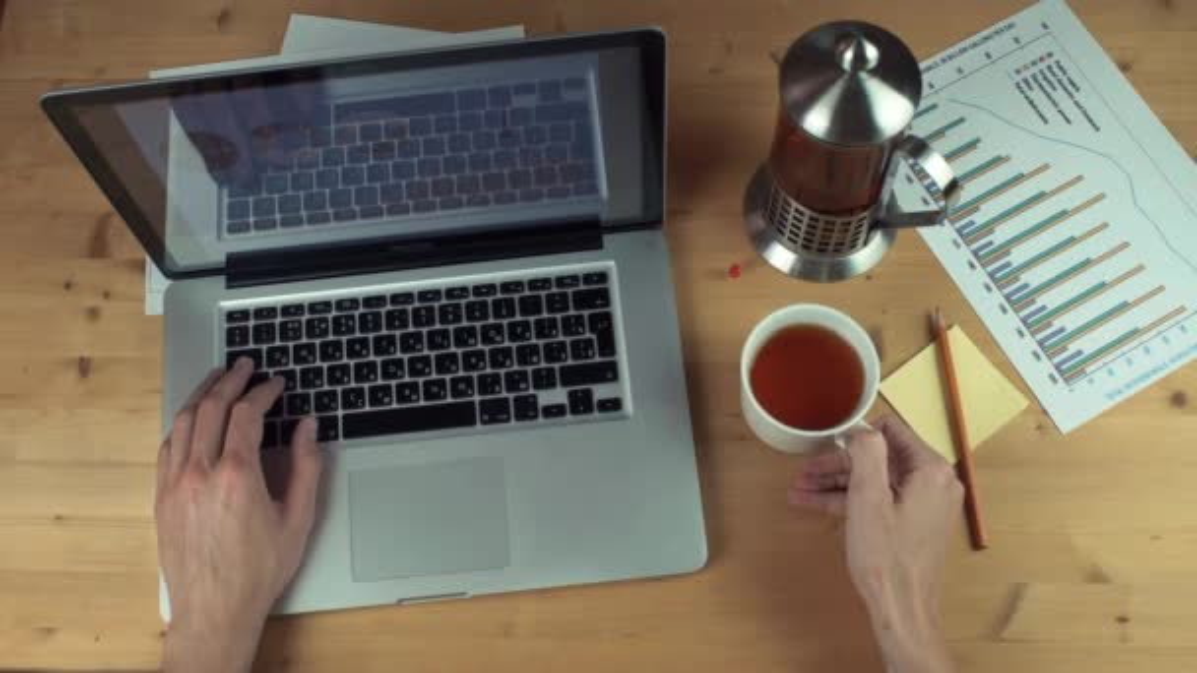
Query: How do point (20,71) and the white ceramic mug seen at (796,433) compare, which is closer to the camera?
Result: That would be the white ceramic mug seen at (796,433).
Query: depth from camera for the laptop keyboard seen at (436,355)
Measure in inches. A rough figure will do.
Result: It's roughly 42 inches from the lens.
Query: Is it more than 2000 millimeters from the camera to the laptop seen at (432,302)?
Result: no
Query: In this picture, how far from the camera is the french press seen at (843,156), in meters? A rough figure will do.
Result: It's about 0.97 meters away.
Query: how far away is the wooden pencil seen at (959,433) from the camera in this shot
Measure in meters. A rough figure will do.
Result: Estimated at 1.05 meters.
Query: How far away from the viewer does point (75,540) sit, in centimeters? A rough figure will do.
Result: It's about 107 centimeters away.
